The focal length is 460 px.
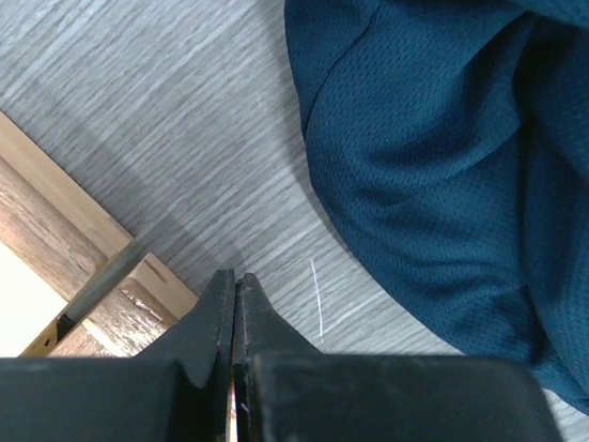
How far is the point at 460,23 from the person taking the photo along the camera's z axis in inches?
4.06

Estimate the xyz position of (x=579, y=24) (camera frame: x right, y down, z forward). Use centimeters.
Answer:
(4.2, -2.9, 7.3)

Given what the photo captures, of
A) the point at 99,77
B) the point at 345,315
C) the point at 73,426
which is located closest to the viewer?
the point at 73,426

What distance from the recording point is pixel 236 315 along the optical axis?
104 mm

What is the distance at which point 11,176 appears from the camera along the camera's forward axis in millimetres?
118

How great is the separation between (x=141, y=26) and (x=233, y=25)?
0.028 metres

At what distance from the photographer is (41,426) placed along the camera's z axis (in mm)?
29

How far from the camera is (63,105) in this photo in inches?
5.52

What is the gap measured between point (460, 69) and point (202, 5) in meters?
0.075

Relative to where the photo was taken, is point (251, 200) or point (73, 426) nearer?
point (73, 426)

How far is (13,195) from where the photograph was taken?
0.117 meters

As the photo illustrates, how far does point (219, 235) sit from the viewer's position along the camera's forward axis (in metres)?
0.152

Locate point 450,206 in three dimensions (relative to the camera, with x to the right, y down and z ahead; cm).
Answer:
(3.9, -0.4, 12.3)

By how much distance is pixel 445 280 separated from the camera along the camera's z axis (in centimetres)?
13.0

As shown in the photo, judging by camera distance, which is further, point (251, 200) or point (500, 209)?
point (251, 200)

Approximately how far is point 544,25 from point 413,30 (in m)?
0.028

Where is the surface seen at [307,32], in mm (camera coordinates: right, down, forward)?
(3, -46, 114)

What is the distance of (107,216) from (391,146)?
0.092m

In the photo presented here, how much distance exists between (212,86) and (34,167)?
0.193 ft

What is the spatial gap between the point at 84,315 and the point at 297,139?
83 mm

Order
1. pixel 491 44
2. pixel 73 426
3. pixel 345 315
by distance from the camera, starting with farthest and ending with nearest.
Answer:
pixel 345 315 → pixel 491 44 → pixel 73 426

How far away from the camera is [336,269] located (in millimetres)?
155

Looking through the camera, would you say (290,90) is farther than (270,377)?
Yes
